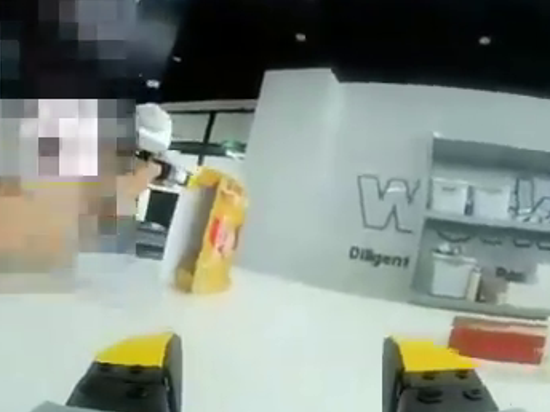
- Tell me the distance between the camera and the table at pixel column 296, row 358. (in meters)
= 0.37
- How far is the surface at column 317, row 168 from where the picture was taken (meters)?
= 2.97
- Next: the surface at column 442, row 110 or the surface at column 203, row 238, which is closer to the camera?
= surface at column 203, row 238
- Guess how far the surface at column 362, row 344 is from the lens. (in meters)
= 0.47
- For this image, determine the depth of the surface at column 435, row 256. (in meters)
= 2.13
